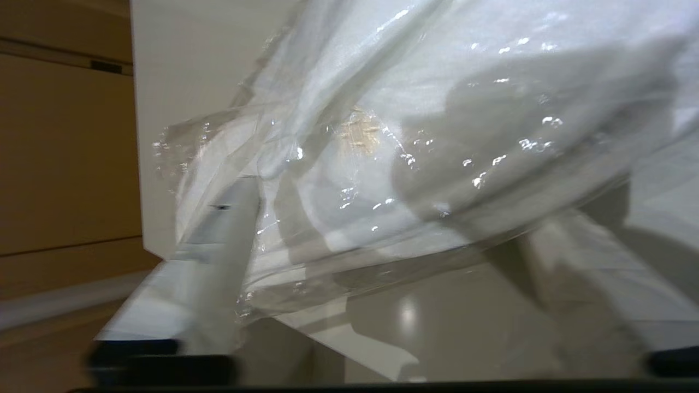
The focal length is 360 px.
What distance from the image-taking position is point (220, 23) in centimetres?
22.5

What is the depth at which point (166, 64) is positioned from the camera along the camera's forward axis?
0.278 meters

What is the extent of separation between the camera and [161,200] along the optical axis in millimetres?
313

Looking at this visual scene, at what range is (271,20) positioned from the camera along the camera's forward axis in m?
0.194

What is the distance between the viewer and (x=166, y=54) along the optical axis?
277mm
